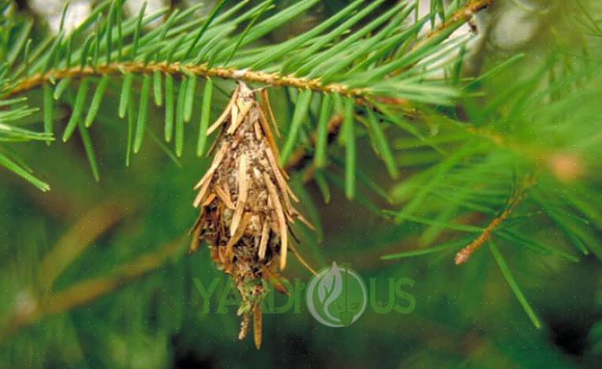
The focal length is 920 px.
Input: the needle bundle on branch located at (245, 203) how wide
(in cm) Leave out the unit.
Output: 1.8
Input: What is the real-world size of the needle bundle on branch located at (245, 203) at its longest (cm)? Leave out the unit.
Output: 4.5
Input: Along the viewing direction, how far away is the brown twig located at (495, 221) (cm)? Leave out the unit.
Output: 16.6
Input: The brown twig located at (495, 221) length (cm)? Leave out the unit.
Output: 2.0
